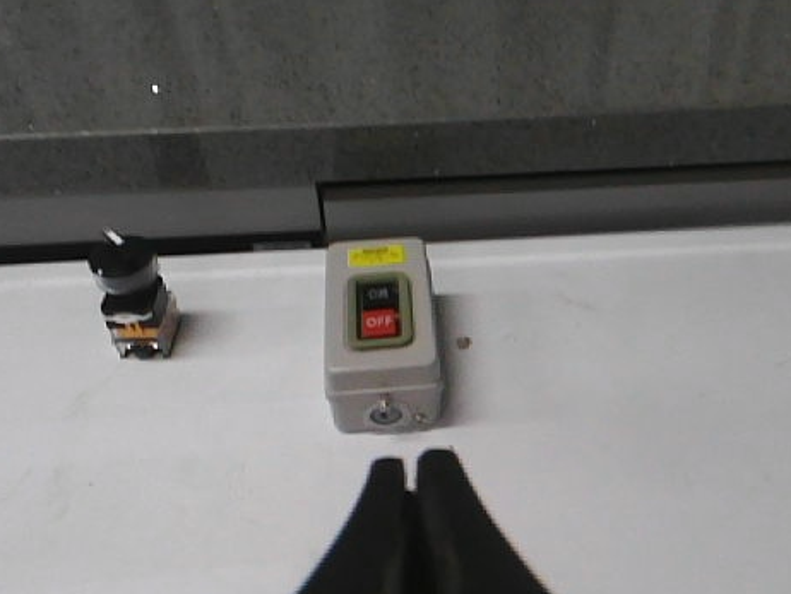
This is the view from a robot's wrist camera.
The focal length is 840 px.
Q1. The grey switch box: how long? Reply in plain English.
A1. I'd guess 107 mm.

Q2. Quick one: is the grey switch box under 30 mm wide?
A2. nope

